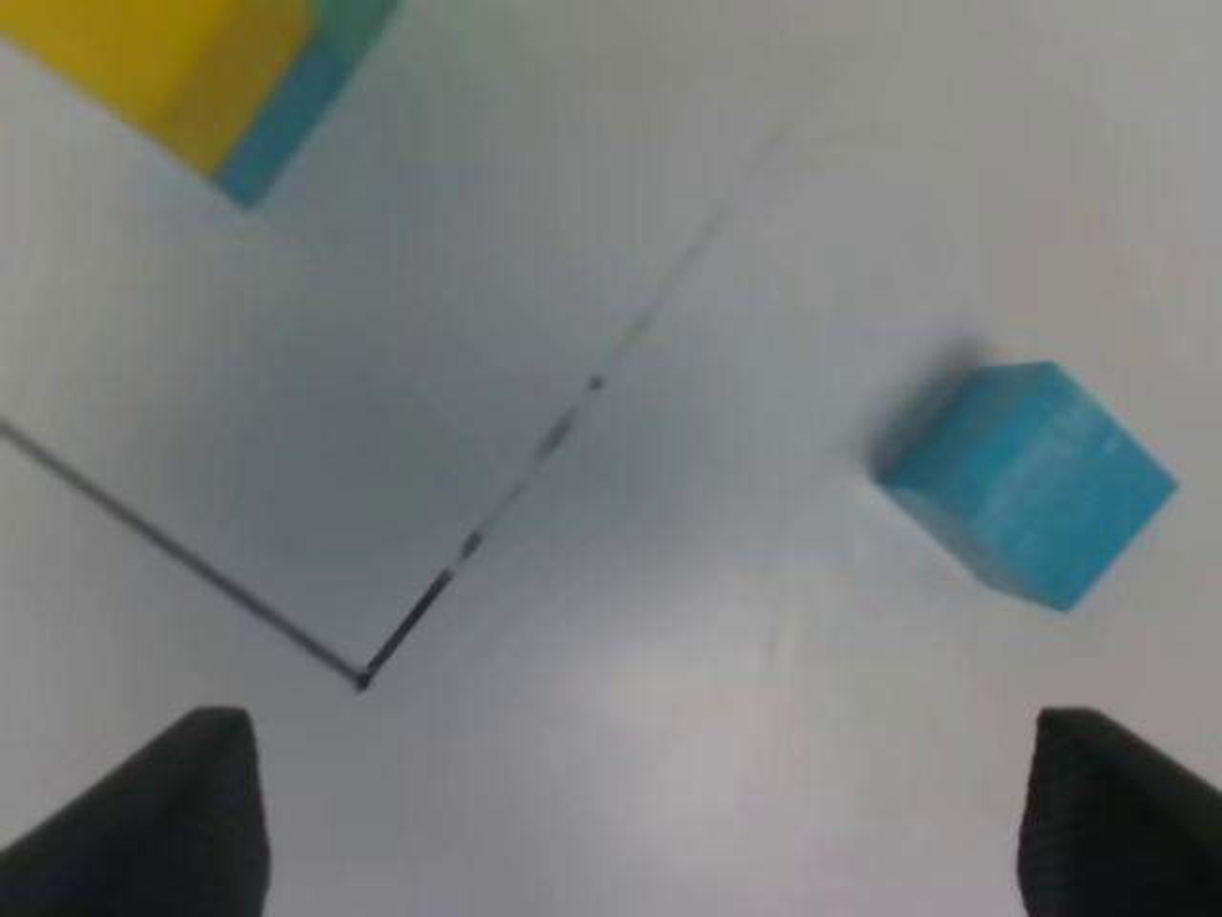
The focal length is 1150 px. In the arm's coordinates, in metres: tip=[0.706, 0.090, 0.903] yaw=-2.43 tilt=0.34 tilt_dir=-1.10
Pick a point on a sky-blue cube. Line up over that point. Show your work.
Sky-blue cube: pixel (1024, 476)
Going straight down, the gripper lands at: (576, 536)
Offset right in the picture ~ 0.098 m
Offset up in the picture ~ 0.017 m
Picture right, in the arm's axes = (cos(yaw), sin(yaw)) = (cos(-2.43), sin(-2.43)) = (-0.757, -0.653)
Picture up, in the arm's axes = (-sin(yaw), cos(yaw)) = (0.653, -0.757)
Move = offset right * picture right + offset up * picture up = 0.098 * (-0.757, -0.653) + 0.017 * (0.653, -0.757) = (-0.063, -0.077) m
Goal = tip + move = (0.706, 0.090) + (-0.063, -0.077) = (0.643, 0.013) m
Distance to move = sqrt((-0.063)**2 + (-0.077)**2) = 0.099 m
Lined up to begin with (within 0.02 m)? 0.099 >= 0.02, so no
